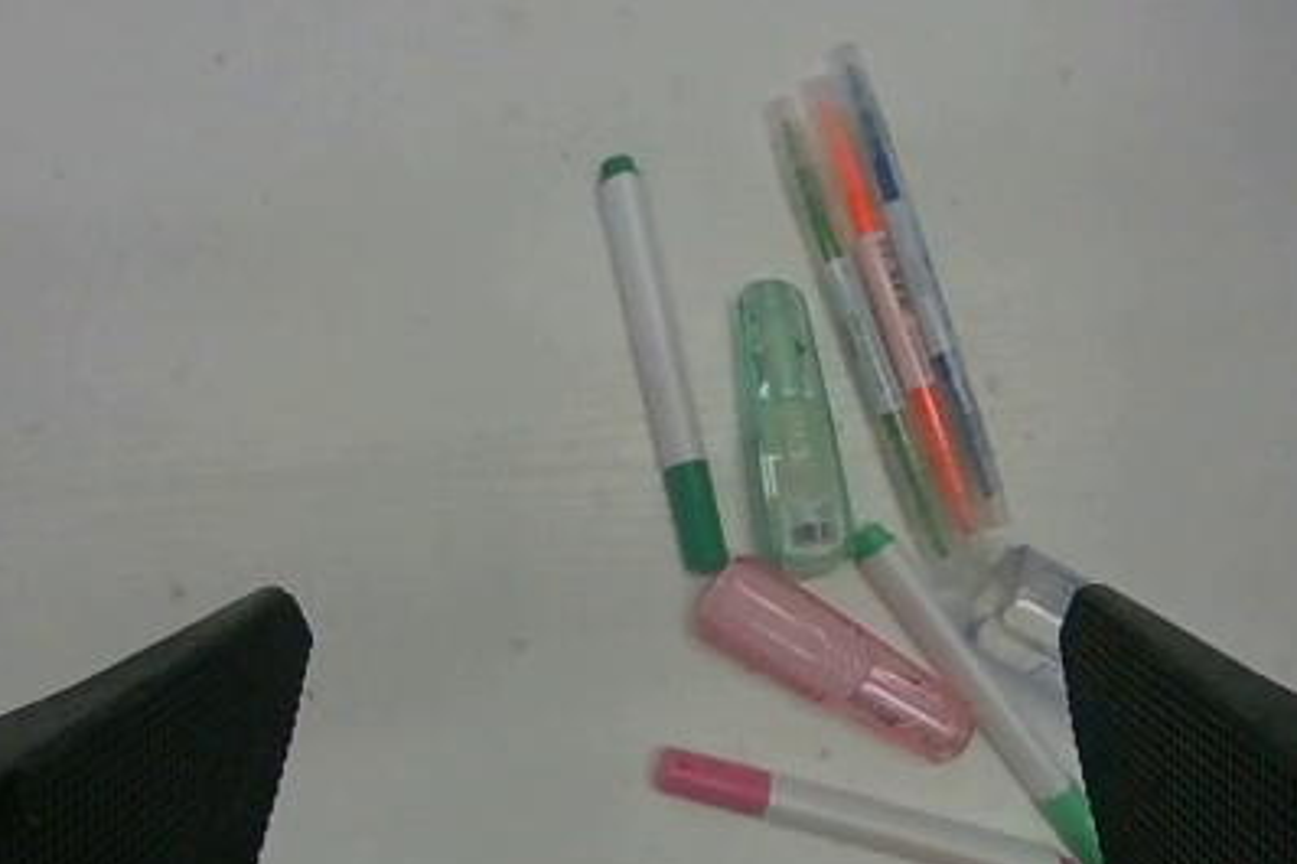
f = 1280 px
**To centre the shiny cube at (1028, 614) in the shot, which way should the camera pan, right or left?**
Right

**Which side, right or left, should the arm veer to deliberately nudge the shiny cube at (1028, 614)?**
Right

